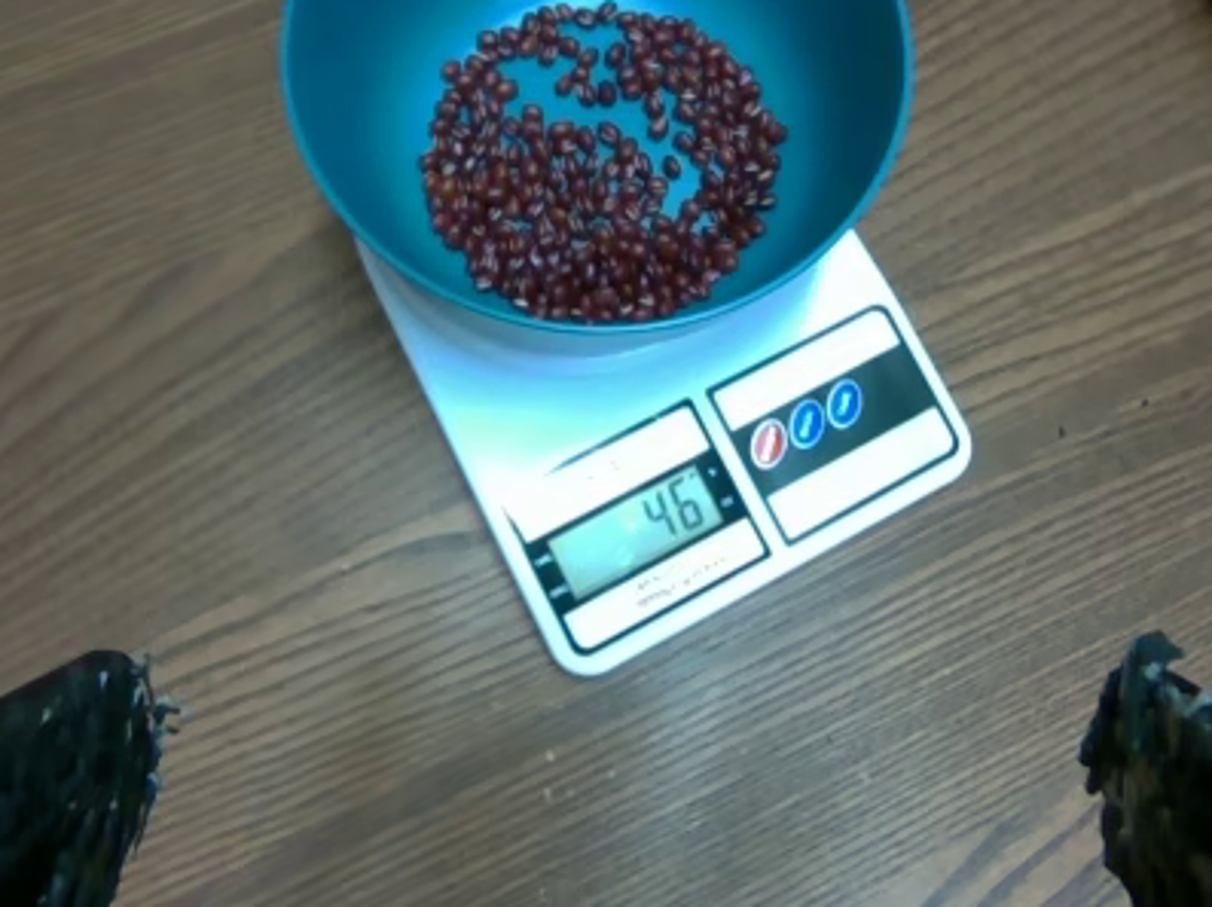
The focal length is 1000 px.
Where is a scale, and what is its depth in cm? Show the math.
Position in the image: (529, 432)
Endpoints: (464, 469), (874, 264)
Span in pixels = sqrt((874 - 464)^2 + (469 - 264)^2) = 458 px
Physical span ≈ 15.2 cm
Distance from the camera = focal length * physical span / span in pixels = 1000 * 15.2 / 458 = 33.2 cm
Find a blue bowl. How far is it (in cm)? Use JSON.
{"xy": [377, 19], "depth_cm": 30.1}
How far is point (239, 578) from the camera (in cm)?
31.9
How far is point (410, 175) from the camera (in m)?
0.314
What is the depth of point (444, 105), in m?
0.322
